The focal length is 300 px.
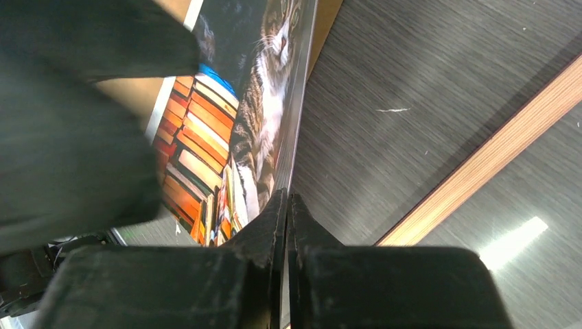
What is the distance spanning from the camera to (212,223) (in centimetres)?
32.2

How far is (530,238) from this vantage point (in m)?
0.201

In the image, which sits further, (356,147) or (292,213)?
(356,147)

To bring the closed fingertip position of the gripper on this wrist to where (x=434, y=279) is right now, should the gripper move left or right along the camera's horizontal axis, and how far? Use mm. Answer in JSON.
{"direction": "right", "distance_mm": 18}

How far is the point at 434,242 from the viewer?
9.10 inches

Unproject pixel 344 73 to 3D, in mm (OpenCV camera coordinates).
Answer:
(44, -77, 249)

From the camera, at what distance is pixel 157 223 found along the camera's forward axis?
1.292ft

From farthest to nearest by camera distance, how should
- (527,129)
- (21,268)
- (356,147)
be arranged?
(21,268), (356,147), (527,129)

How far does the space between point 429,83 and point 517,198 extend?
0.328ft

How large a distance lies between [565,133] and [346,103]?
0.147m

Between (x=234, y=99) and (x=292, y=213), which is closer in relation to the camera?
(x=292, y=213)

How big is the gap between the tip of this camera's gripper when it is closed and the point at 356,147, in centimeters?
12.2

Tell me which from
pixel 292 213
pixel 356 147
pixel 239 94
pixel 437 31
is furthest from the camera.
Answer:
pixel 239 94

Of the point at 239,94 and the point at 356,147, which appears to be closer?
the point at 356,147

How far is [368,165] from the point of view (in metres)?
0.249

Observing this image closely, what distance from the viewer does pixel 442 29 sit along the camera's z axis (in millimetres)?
212

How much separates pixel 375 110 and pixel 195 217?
0.768ft

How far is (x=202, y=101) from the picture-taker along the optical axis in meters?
0.318

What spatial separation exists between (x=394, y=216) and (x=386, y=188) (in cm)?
2.5

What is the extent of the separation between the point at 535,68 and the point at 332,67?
140 mm

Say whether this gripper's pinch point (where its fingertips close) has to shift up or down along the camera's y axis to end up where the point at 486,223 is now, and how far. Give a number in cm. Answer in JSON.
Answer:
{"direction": "down", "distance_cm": 2.5}

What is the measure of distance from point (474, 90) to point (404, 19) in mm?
74

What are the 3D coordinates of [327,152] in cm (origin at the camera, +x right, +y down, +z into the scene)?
(3.1, -1.2, 26.5)

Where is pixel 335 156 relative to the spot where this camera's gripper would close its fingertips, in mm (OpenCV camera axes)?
(40, -25, 113)

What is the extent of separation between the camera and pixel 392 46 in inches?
9.02

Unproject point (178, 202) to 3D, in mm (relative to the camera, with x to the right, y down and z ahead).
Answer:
(-138, 45, 359)

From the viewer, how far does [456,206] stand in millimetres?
219
